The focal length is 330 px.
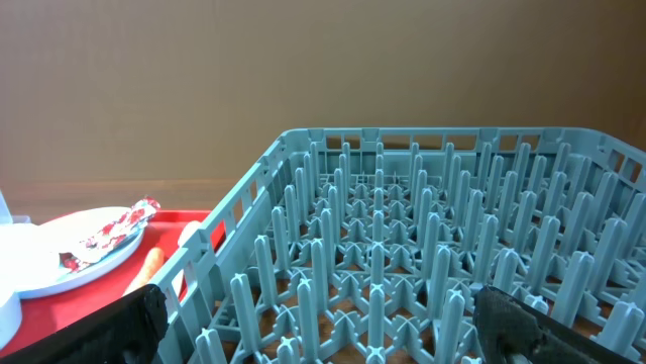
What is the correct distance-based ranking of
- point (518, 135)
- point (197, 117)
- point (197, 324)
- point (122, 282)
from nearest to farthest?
1. point (197, 324)
2. point (122, 282)
3. point (518, 135)
4. point (197, 117)

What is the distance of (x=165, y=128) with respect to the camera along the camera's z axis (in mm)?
611

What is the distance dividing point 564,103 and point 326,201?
0.439m

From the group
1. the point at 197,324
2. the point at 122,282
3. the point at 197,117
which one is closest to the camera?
the point at 197,324

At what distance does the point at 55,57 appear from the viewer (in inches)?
22.41

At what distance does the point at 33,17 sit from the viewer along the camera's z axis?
1.788 ft

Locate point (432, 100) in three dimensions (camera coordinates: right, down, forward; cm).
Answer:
(19.2, -13.7, 55.6)

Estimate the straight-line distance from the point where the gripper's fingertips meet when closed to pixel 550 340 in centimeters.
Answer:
5.5

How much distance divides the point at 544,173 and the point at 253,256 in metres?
0.473

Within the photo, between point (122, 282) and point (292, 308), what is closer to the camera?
point (292, 308)

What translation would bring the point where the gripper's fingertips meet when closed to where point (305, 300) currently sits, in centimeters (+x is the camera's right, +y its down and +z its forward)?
(-1.1, 5.8, 15.9)

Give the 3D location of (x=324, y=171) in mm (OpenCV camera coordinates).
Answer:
(8, -17, 579)

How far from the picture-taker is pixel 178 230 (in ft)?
1.575

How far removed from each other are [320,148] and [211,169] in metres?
0.226

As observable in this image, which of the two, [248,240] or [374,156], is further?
[374,156]

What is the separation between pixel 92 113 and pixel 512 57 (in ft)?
2.444

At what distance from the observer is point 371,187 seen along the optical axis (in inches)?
21.41

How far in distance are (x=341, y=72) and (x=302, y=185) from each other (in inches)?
8.70

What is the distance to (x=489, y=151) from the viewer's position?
52.3 cm

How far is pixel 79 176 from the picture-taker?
67.2 cm

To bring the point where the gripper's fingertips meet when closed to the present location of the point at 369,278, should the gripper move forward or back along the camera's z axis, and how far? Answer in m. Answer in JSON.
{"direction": "forward", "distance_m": 0.260}

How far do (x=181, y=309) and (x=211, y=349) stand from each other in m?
0.073

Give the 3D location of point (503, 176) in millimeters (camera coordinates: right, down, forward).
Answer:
(298, -7, 529)

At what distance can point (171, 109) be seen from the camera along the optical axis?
594 mm

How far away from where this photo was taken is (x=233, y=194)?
0.359 meters

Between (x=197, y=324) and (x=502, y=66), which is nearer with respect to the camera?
(x=197, y=324)

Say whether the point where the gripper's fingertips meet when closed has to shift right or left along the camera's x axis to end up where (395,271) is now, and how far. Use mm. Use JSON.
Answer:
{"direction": "right", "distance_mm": 85}
